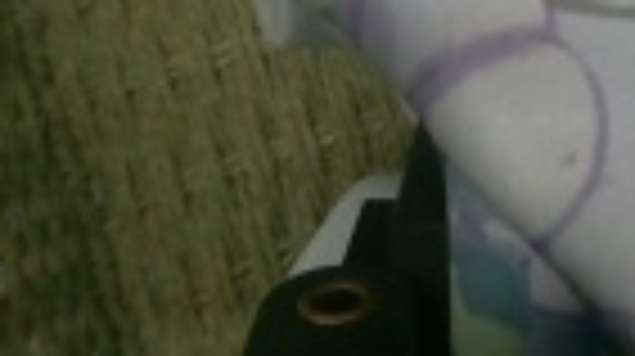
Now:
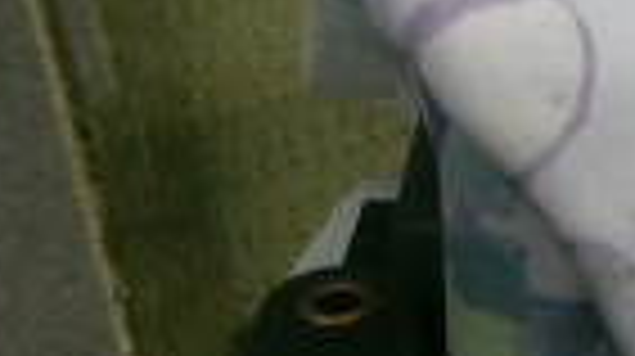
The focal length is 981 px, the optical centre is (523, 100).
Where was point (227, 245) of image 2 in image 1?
[128, 315]
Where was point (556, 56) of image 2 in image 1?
moved
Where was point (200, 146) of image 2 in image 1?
[73, 154]
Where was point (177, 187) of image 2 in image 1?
[23, 239]
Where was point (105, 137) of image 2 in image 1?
out of view
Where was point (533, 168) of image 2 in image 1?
moved
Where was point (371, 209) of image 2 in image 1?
on the gripper
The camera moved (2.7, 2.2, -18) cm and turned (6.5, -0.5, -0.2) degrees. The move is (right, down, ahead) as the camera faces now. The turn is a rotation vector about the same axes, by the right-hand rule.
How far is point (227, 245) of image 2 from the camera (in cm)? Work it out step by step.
In image 1: (128, 315)
Lens distortion: small
With the camera's turn undone = (128, 315) rotated by (-6.5, 0.5, 0.2) degrees = (124, 433)
Disparity in y = 433 - 245 = 188 px
Pixels from centre = 433 - 100 = 333 px
Depth = (focal length · move down - pixels from centre · move ahead) / disparity = (981 · 2.2 - 333 · (-18)) / 188 = (2158.2 - (-5994)) / 188 = 8152.2 / 188 = 43.4 cm
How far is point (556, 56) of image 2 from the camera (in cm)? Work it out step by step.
In image 1: it moved, so can't triangulate
Estimated depth ≈ 6.5 cm
